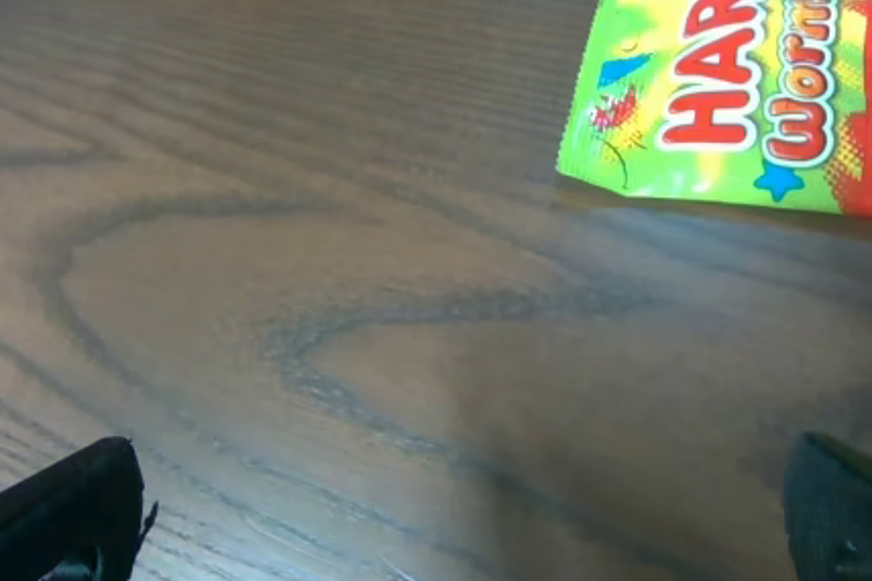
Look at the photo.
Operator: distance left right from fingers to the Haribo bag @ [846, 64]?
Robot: 11.0 cm right.
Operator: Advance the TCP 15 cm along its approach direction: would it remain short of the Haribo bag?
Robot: No.
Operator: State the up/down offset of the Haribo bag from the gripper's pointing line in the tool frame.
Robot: 4.1 cm up.
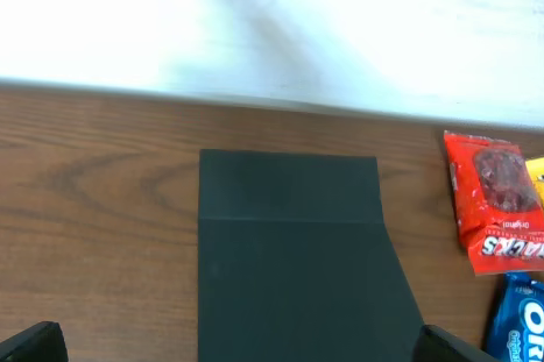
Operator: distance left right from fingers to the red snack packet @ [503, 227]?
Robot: 28.1 cm right.
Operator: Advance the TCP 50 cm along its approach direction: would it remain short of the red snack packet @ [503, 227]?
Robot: No.
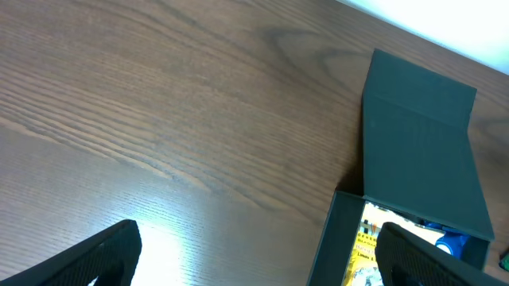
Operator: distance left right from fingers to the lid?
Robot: 23.4 cm right.
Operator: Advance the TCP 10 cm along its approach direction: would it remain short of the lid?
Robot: Yes.
